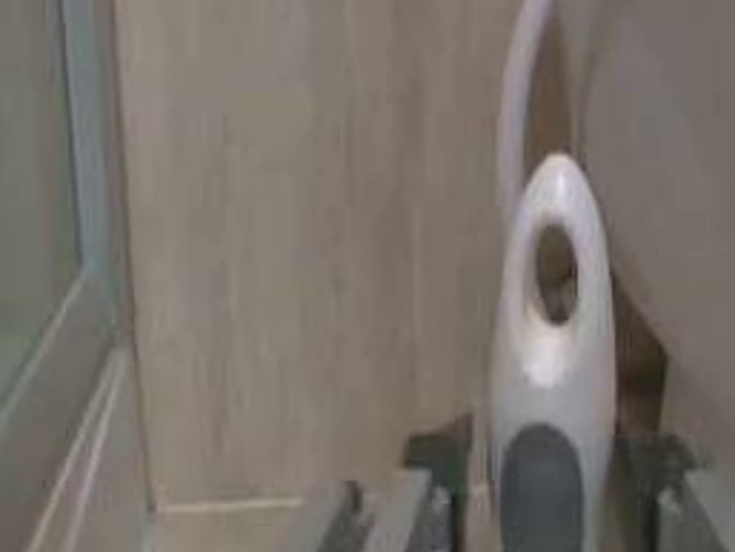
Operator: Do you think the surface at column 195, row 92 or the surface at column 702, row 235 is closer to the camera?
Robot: surface at column 702, row 235
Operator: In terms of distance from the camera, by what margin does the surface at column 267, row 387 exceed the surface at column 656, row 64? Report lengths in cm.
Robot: 28.9
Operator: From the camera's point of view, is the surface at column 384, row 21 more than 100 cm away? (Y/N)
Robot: N
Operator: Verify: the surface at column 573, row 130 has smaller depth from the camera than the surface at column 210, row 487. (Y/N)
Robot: Y
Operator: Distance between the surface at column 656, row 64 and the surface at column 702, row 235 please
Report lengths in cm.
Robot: 8.2
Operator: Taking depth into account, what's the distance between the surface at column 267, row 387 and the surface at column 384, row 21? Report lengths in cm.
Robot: 24.4
